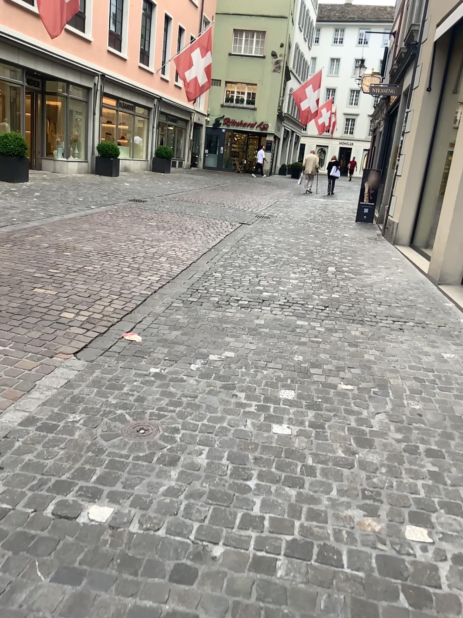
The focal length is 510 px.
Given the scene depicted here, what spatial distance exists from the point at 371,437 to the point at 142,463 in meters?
1.15

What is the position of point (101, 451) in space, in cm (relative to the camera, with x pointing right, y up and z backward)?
(-57, -66, -227)

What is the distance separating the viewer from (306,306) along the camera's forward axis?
15.5 feet

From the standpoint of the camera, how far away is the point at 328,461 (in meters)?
2.34

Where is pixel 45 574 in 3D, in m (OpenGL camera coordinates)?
(-0.58, -0.86, -1.62)

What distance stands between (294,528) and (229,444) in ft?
1.95

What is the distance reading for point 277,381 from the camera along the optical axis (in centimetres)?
316

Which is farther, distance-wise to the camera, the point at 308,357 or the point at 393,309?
the point at 393,309

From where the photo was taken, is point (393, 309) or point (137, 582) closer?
point (137, 582)

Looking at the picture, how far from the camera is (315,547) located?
181cm

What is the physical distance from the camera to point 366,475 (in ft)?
7.39

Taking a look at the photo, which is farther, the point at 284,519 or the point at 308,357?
the point at 308,357

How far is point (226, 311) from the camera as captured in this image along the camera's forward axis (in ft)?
14.7

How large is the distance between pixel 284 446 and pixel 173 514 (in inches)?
27.4

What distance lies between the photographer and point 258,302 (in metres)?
4.80

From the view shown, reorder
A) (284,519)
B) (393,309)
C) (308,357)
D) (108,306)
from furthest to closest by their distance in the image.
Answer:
1. (393,309)
2. (108,306)
3. (308,357)
4. (284,519)

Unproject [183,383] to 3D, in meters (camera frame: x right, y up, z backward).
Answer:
(-0.28, -0.48, -3.02)

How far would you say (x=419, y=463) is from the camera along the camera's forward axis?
7.79ft

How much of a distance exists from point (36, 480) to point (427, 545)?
1.52 meters

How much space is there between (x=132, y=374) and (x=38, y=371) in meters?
0.54

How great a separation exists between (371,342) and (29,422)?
2.54 metres

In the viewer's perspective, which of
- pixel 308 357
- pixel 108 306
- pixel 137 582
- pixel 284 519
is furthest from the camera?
pixel 108 306

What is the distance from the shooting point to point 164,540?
5.88 ft
